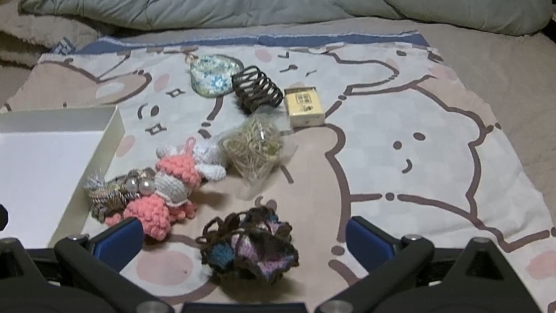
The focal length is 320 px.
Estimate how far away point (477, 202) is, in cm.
31.7
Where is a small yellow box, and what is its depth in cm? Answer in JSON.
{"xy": [304, 108], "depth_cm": 46.0}
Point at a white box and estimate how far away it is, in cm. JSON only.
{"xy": [28, 161], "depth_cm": 43.6}
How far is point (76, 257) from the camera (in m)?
0.072
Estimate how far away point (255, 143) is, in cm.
38.0
